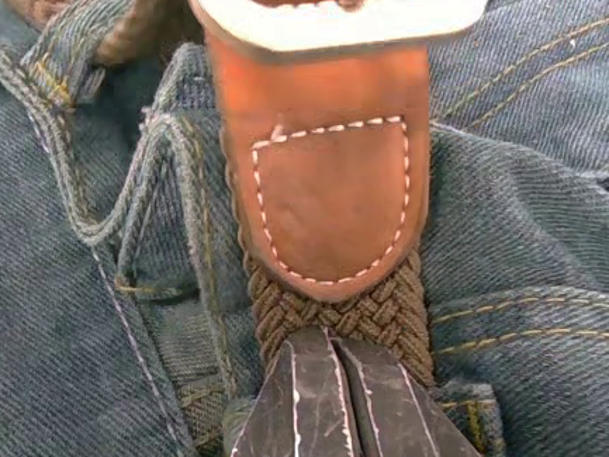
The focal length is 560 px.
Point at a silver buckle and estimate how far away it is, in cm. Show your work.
Pixel: (332, 28)
Edge pixels: (191, 6), (484, 6)
Size in the image = 484 − 191 = 293 px
Actual size ≈ 4.2 cm
Depth = focal length × actual size ÷ size in the image = 560 × 4.2 ÷ 293 = 8.0 cm
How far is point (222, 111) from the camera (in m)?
0.087
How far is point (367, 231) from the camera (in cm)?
9.5
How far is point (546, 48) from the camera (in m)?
0.133
